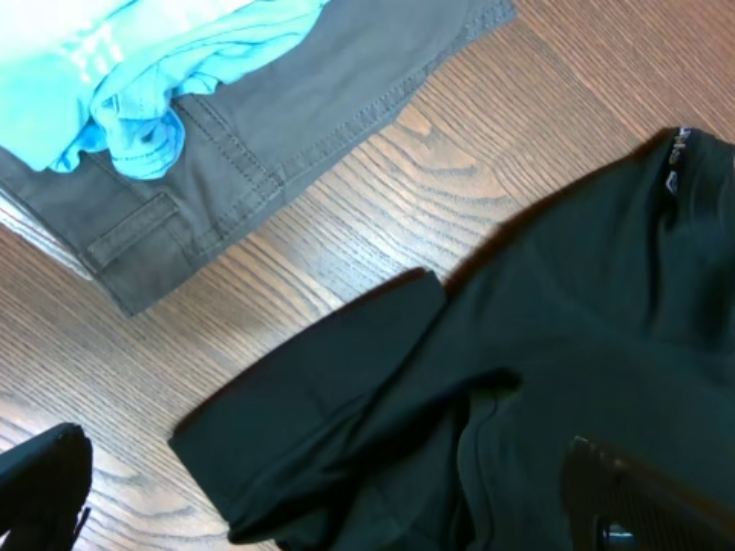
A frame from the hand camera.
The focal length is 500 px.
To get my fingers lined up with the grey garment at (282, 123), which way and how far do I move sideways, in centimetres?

It comes to 2.2 cm left.

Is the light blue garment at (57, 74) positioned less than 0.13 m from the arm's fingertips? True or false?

false

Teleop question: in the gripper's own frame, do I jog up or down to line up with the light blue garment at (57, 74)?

It's up.

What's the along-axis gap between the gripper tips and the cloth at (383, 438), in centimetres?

Approx. 16.7 cm.

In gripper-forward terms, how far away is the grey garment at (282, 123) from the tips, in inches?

Estimated 6.8 in.

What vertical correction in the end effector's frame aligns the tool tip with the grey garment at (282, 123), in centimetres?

It's 3.4 cm up in the gripper's frame.

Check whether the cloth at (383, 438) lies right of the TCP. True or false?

true

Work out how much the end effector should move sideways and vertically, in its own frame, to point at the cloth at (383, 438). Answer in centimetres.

It's 3.4 cm right and 15.8 cm down.

